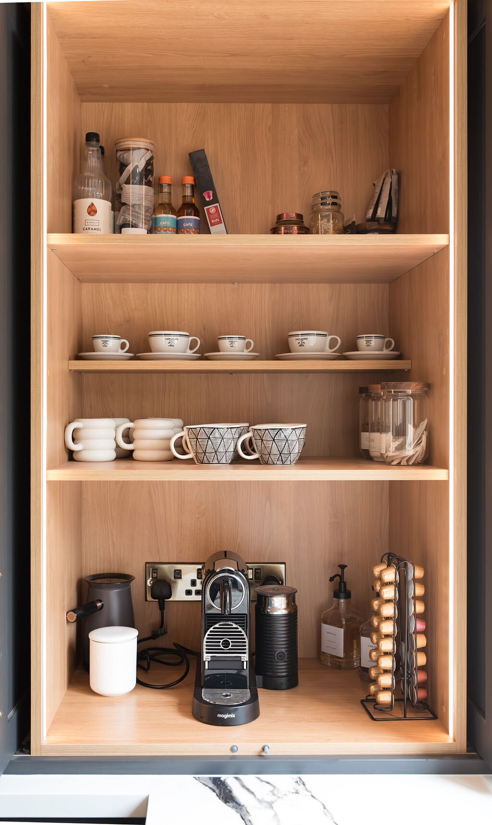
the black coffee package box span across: 0.04 meters
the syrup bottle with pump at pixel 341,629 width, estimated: 0.09 meters
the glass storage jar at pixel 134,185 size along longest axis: 0.22 meters
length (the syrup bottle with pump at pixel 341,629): 0.25 meters
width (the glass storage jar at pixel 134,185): 0.08 meters
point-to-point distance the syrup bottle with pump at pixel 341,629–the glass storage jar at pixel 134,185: 1.14 meters
